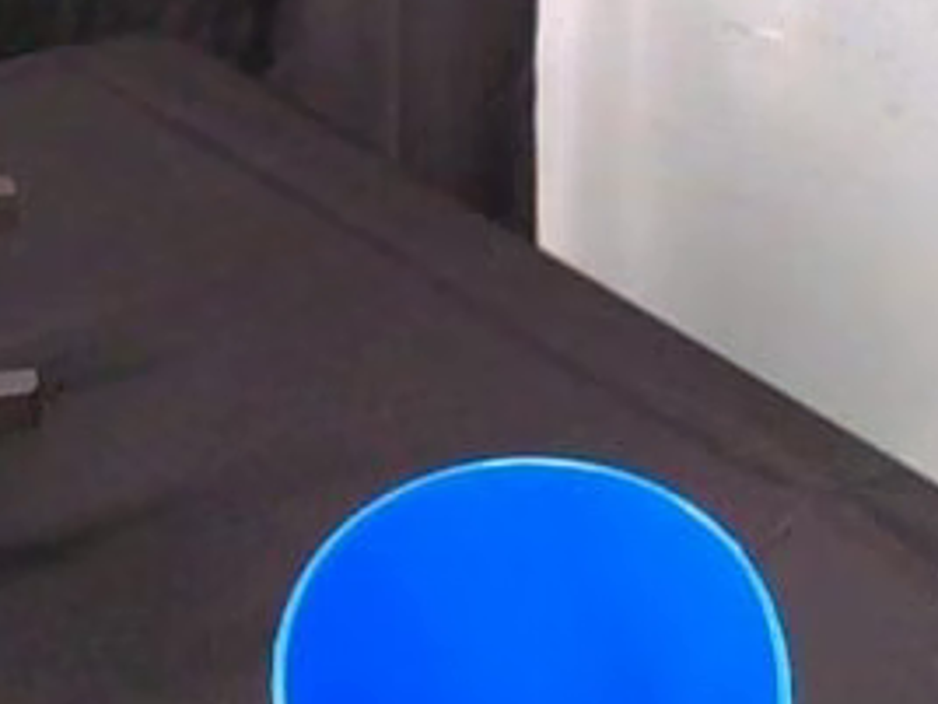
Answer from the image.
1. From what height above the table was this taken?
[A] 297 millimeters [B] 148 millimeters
A
